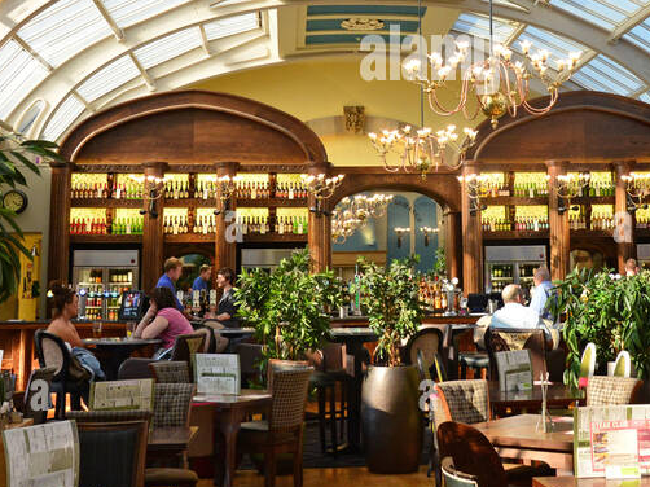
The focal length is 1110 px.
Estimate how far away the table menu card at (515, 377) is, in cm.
785.2
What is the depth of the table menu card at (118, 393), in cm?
614.8
